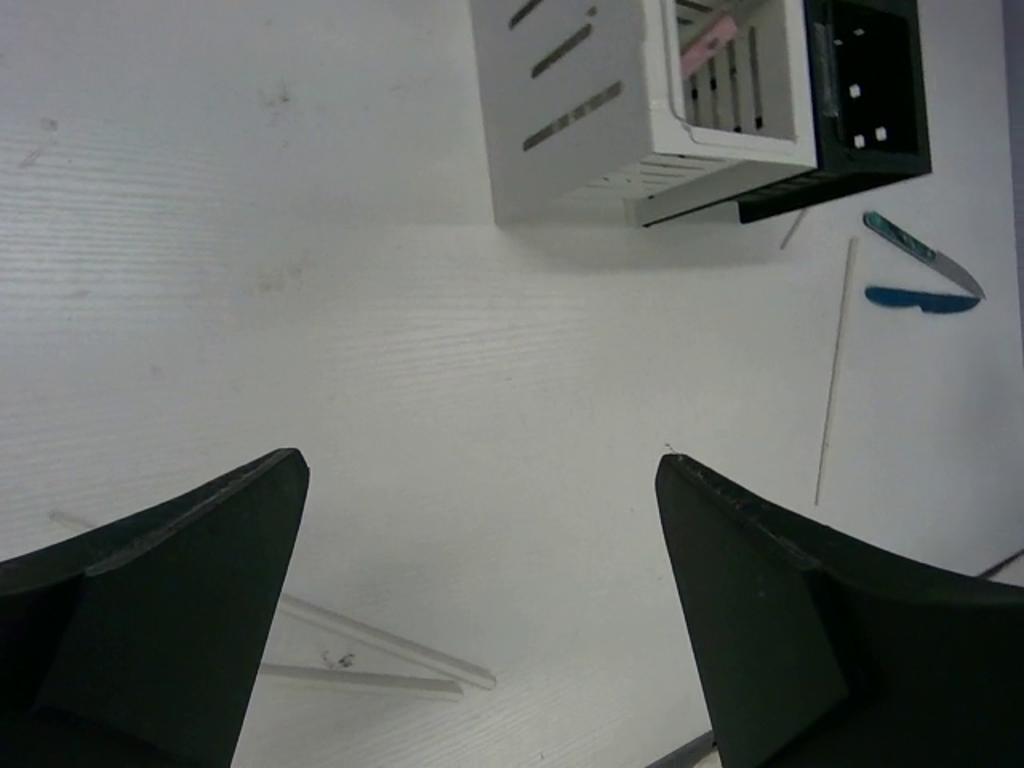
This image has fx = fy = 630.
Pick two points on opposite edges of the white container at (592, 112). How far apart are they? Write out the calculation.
True size: about 16.6 cm
Opposite edges: (484, 112), (812, 112)
Apparent size = 812 - 484 = 328 px
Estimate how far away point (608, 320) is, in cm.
39.7
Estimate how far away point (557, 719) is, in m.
0.375
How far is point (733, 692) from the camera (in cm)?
10.4
